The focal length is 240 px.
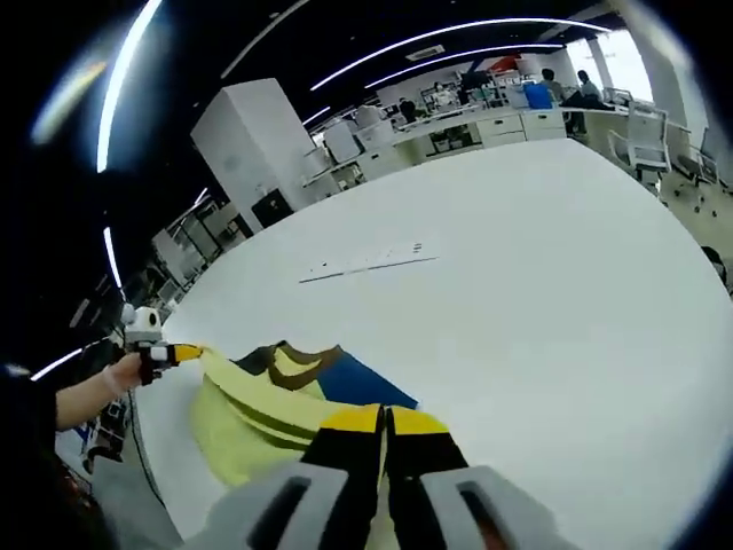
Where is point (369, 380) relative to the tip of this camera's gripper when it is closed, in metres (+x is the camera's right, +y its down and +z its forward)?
(-0.022, 0.030, 0.096)

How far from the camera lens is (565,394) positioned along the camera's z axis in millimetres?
132

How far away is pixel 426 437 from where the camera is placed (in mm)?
79

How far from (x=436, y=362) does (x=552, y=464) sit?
14.0cm

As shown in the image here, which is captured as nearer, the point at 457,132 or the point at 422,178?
the point at 422,178

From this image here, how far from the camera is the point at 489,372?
0.593ft

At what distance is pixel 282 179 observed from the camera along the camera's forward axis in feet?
7.815

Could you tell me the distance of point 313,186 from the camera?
8.988 ft

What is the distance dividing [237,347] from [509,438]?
458mm

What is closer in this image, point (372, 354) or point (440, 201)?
point (372, 354)

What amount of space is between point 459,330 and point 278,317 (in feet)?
1.048

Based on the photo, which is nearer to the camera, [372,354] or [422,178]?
[372,354]

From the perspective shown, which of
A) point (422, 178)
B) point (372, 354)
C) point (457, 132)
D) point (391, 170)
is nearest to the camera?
point (372, 354)

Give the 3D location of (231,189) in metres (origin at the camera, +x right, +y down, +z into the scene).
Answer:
(-1.978, -1.376, 2.547)

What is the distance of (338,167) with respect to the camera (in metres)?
2.169

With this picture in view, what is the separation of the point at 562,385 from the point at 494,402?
59 mm

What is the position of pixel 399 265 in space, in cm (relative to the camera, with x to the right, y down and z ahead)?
(2.8, -4.2, 36.2)

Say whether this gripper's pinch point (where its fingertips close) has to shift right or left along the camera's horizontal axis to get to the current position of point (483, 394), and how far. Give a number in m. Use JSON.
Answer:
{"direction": "right", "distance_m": 0.072}

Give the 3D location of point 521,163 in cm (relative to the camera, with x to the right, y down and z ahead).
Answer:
(35.6, -32.8, 46.8)

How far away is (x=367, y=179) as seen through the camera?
2.144 m

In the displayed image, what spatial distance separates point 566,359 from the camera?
0.151 metres

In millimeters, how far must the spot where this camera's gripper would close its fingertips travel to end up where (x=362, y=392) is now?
100

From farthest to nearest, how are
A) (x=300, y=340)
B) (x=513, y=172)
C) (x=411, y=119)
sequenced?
(x=411, y=119) > (x=513, y=172) > (x=300, y=340)

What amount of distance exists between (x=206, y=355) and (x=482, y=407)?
379 mm

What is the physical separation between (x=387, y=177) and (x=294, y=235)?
0.413 metres

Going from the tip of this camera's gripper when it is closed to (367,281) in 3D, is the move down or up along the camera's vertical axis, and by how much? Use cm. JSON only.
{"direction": "up", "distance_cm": 7.3}

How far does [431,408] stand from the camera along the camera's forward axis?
0.181 metres
